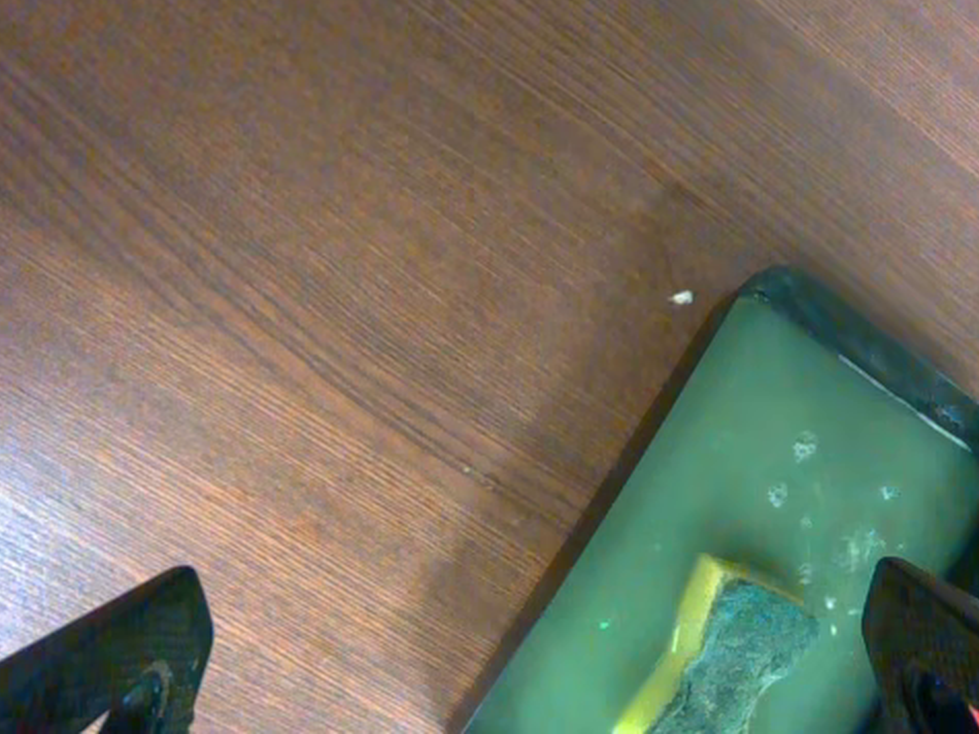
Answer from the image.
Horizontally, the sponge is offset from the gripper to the right.
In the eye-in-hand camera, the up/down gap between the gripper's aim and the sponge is six inches down.
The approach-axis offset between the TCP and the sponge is five inches.
